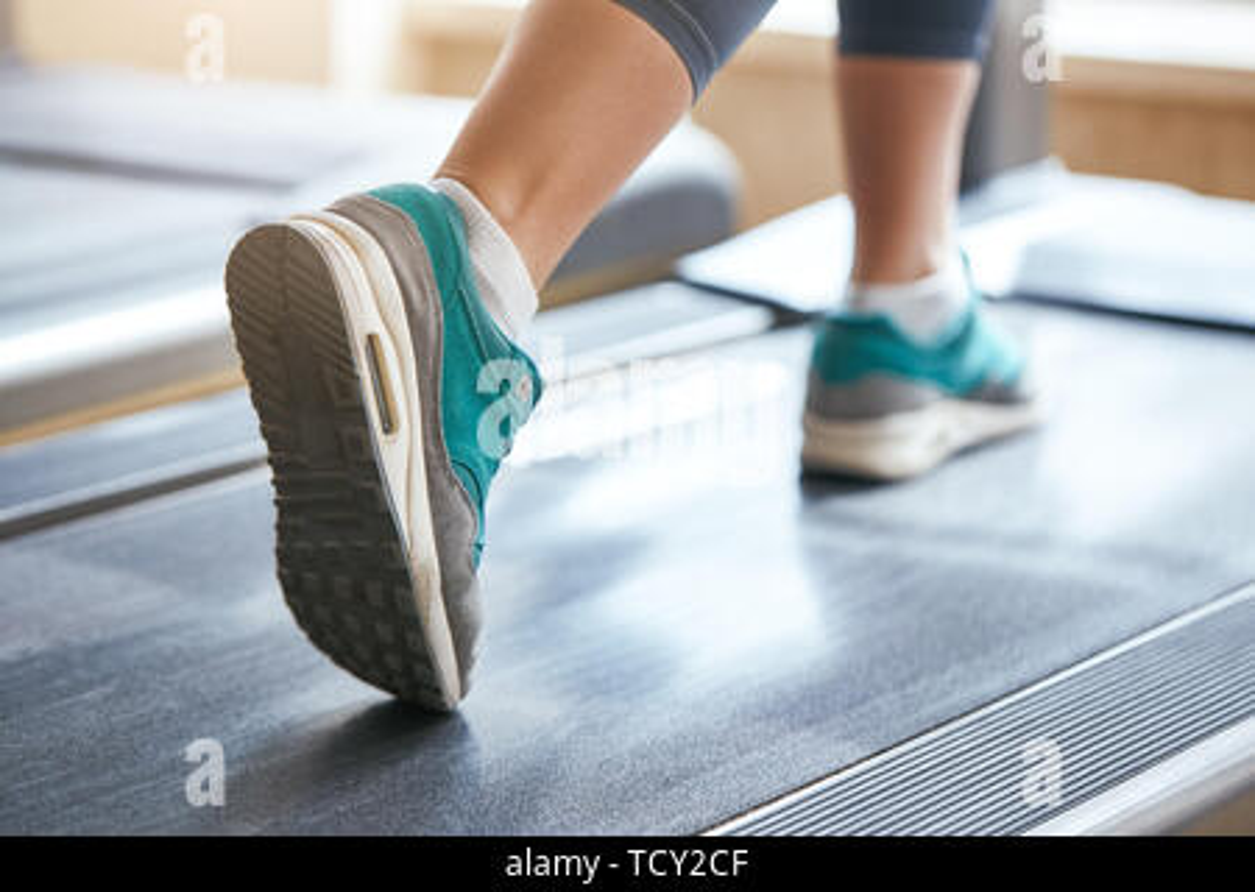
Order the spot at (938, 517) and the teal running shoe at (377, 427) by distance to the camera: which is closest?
teal running shoe at (377, 427)
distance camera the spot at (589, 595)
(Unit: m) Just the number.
1.62
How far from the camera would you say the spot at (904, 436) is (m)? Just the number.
1.84
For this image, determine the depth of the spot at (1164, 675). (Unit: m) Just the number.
1.49
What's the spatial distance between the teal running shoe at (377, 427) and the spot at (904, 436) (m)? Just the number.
0.61
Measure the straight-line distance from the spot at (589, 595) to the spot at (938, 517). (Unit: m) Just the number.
0.28
